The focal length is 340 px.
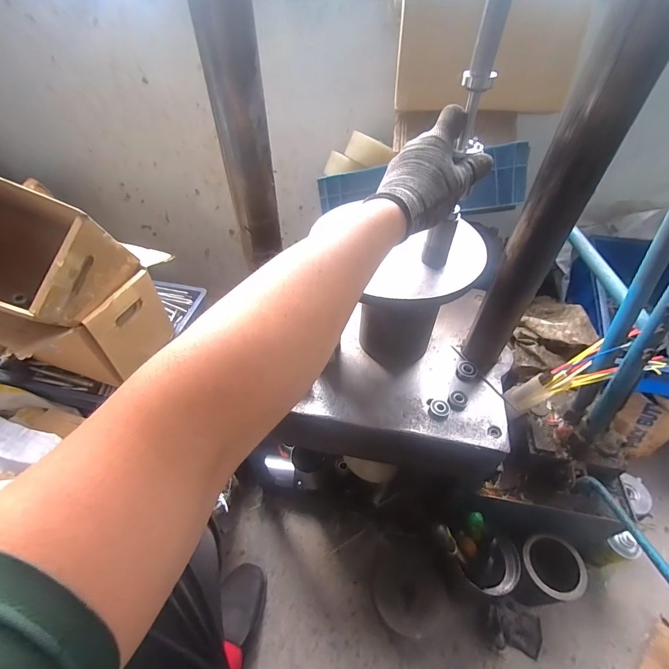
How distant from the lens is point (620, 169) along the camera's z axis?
88.1 centimetres

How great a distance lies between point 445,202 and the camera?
339mm

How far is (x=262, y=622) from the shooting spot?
2.359 ft

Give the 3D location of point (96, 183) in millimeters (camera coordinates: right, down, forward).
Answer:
(-786, -501, 1135)

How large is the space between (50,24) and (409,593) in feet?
5.141

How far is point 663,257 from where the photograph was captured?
45.0 cm

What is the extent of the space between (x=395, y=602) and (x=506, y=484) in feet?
1.075

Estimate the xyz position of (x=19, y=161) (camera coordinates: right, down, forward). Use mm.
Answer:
(-1012, -557, 1101)

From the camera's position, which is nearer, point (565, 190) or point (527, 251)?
point (565, 190)

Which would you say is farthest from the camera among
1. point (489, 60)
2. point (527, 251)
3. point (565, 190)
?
point (527, 251)

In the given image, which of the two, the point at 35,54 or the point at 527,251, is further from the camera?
the point at 35,54

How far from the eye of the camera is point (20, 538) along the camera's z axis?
13.9 cm

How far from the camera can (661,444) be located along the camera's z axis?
90.6 centimetres

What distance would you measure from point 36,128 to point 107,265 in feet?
2.502

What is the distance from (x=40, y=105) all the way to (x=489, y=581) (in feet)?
5.320

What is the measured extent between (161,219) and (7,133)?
1.524 ft

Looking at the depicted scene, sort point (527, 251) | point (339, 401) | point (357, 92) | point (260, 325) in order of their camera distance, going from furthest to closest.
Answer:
1. point (357, 92)
2. point (339, 401)
3. point (527, 251)
4. point (260, 325)

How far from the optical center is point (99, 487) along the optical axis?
0.154 meters

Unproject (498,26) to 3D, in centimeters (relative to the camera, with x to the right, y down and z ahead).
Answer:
(14.7, -27.6, 30.7)

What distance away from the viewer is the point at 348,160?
2.799 ft

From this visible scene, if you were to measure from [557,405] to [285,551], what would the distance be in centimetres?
67.3

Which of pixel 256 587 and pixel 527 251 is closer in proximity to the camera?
pixel 527 251

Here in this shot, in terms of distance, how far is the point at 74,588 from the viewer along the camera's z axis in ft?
0.452
